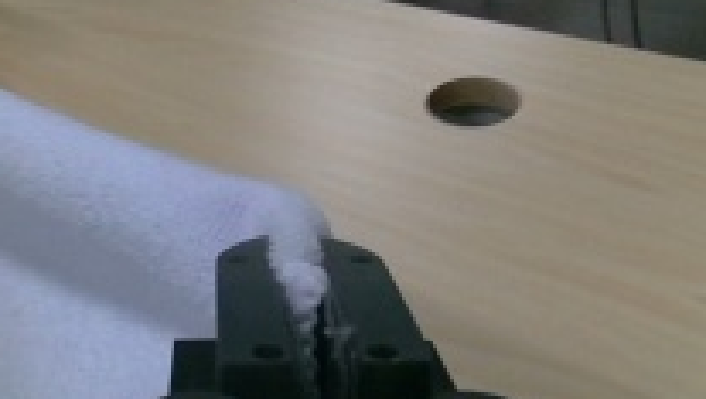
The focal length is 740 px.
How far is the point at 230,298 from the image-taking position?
0.089 metres

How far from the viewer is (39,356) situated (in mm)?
159

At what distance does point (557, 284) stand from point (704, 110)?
14.2cm

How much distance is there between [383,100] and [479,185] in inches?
3.66

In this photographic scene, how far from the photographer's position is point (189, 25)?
1.768 feet

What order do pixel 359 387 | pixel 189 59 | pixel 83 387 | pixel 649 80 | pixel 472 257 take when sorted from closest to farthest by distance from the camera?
pixel 359 387
pixel 83 387
pixel 472 257
pixel 649 80
pixel 189 59

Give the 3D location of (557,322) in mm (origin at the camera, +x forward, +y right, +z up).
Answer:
(302, 78, -48)

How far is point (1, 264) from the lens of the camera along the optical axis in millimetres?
176

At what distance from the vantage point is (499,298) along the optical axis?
0.315 metres

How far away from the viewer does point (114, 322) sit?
16.2 centimetres

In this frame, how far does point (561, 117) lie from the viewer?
408mm

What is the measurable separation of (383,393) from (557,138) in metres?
0.335

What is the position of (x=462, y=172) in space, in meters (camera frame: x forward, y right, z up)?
(0.379, 0.052, 0.013)

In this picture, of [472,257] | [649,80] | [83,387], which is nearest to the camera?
[83,387]

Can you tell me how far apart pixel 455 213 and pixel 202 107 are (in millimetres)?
178

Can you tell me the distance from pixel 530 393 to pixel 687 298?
78mm

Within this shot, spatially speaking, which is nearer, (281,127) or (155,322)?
(155,322)

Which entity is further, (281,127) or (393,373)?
(281,127)

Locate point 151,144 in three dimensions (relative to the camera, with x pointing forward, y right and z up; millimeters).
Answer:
(425, -118, 32)

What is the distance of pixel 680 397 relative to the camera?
0.897 feet

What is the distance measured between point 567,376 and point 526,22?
63.62 inches

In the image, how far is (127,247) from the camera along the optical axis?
0.536 feet

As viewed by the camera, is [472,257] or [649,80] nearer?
[472,257]
